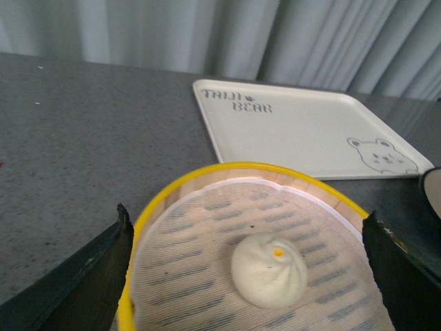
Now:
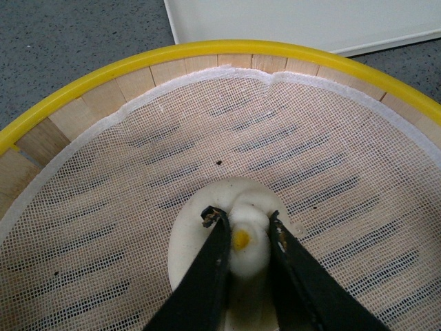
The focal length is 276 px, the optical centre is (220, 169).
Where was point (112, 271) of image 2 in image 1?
[199, 276]
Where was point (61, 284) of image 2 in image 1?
[170, 279]
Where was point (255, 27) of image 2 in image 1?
[258, 156]
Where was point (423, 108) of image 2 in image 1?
[352, 213]
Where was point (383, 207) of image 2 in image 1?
[335, 261]
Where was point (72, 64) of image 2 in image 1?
[143, 154]
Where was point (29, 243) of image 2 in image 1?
[153, 252]
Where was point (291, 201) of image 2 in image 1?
hidden
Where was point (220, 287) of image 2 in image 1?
on the gripper
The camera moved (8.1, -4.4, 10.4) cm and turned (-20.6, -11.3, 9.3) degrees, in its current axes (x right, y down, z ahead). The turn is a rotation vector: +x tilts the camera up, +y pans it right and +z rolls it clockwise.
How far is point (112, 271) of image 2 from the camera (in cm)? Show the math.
In image 1: (199, 276)
Lens distortion: small
Corrected for the turn = (199, 276) rotated by (20.6, 11.3, -9.3) degrees = (262, 170)
Shift in x = 262 - 112 = 150 px
Pixels from centre = 262 - 220 = 42 px
Depth = (focal length * move right - pixels from centre * move ahead) / shift = (276 * 8.1 - 42 * 10.4) / 150 = (2235.6 - 436.8) / 150 = 1798.8 / 150 = 12.0 cm
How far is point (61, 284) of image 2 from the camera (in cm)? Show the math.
In image 1: (170, 279)
Lens distortion: small
Corrected for the turn = (170, 279) rotated by (20.6, 11.3, -9.3) degrees = (236, 176)
Shift in x = 236 - 61 = 175 px
Pixels from centre = 236 - 220 = 16 px
Depth = (focal length * move right - pixels from centre * move ahead) / shift = (276 * 8.1 - 16 * 10.4) / 175 = (2235.6 - 166.4) / 175 = 2069.2 / 175 = 11.8 cm
